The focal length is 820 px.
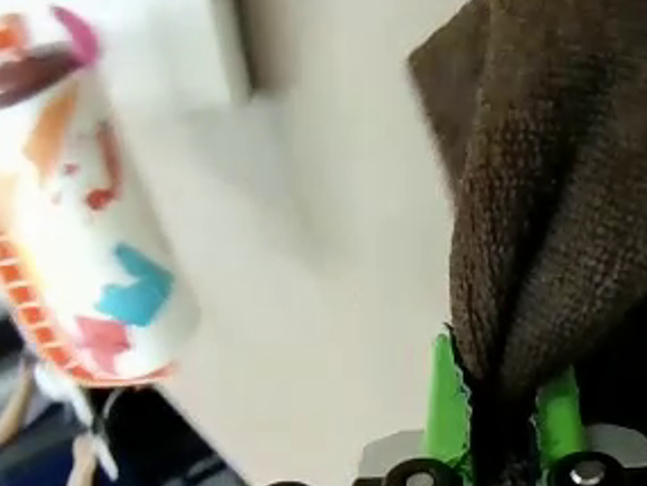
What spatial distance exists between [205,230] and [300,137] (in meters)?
0.148

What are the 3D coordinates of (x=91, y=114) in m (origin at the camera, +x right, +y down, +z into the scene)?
(-0.071, -0.037, 0.242)

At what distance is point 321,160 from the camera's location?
0.291m

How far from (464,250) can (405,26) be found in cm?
10.5

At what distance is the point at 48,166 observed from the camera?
239mm

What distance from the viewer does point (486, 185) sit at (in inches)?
4.96

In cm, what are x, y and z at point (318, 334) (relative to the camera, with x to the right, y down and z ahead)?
(-0.3, 4.0, 35.9)

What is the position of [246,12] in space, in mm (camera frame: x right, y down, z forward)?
(-30, -83, 295)

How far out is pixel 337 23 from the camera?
0.246m

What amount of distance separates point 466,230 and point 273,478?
43.8 centimetres

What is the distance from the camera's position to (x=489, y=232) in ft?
0.416

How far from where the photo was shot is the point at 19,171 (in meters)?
0.238

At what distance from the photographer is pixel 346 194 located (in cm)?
28.6

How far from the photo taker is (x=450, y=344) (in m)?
0.136

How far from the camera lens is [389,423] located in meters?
0.338

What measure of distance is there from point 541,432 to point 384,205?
0.512 ft
